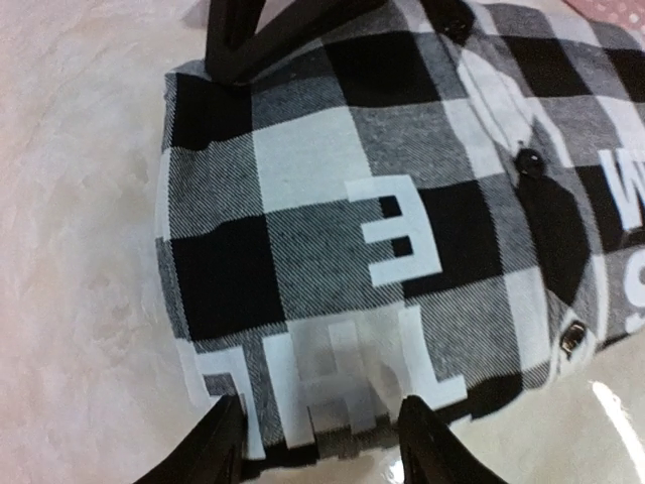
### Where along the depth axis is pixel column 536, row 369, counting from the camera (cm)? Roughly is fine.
10

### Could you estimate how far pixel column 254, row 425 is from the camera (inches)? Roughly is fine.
4

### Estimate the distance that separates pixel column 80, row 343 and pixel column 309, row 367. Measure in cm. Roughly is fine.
11

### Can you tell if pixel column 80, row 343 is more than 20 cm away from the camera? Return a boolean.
False

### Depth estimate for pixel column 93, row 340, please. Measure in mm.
125

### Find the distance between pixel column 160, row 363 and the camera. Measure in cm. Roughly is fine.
12

